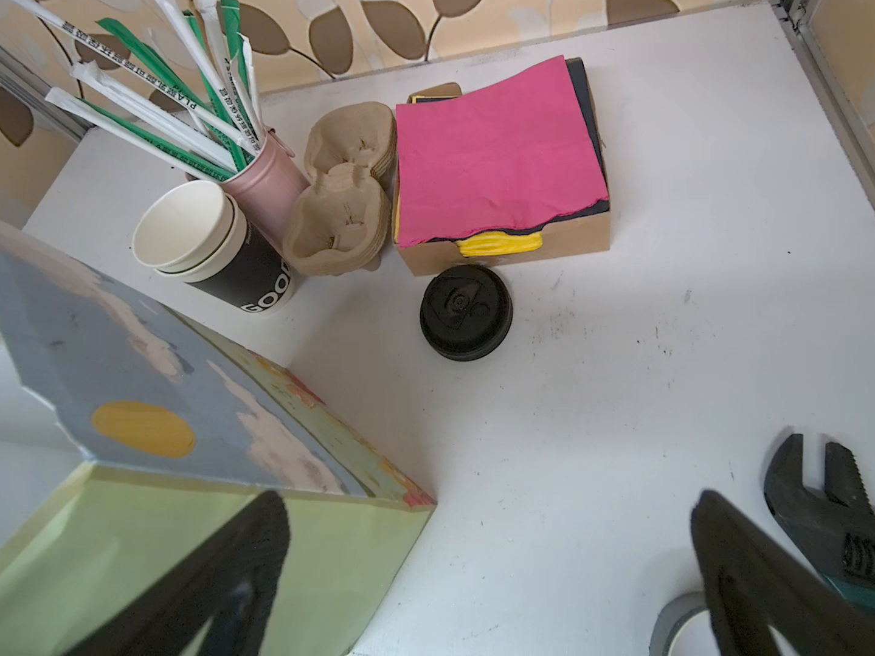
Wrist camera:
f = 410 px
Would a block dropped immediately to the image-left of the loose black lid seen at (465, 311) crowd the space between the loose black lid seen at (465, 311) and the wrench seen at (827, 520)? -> No
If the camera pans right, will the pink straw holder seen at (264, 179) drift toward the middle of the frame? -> No
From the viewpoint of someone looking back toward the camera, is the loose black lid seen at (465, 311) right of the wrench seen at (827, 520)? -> Yes
